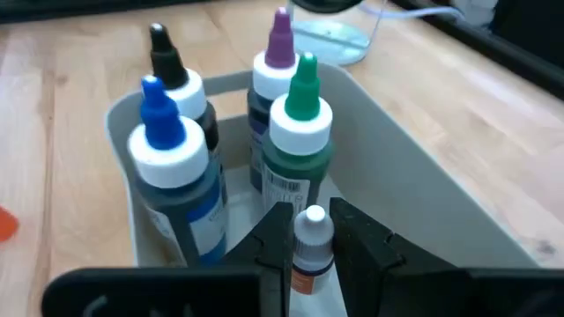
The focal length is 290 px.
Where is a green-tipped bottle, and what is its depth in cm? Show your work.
Pixel: (296, 139)
Opposite edges: (267, 132), (330, 134)
Apparent size = sqrt((330 - 267)^2 + (134 - 132)^2) = 63 px
Actual size ≈ 2.7 cm
Distance = focal length * actual size / apparent size = 290 * 2.7 / 63 = 12.4 cm
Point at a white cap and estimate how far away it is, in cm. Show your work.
Pixel: (171, 167)
Opposite edges: (133, 161), (205, 146)
Apparent size = sqrt((205 - 133)^2 + (161 - 146)^2) = 74 px
Actual size ≈ 2.5 cm
Distance = focal length * actual size / apparent size = 290 * 2.5 / 74 = 9.8 cm
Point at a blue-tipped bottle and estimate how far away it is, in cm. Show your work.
Pixel: (179, 188)
Opposite edges: (137, 187), (208, 157)
Apparent size = sqrt((208 - 137)^2 + (187 - 157)^2) = 77 px
Actual size ≈ 3.0 cm
Distance = focal length * actual size / apparent size = 290 * 3.0 / 77 = 11.3 cm
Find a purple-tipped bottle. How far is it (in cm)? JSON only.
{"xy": [275, 64], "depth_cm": 13.7}
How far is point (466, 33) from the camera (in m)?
0.387
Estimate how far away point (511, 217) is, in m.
0.211
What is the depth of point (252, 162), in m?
0.192
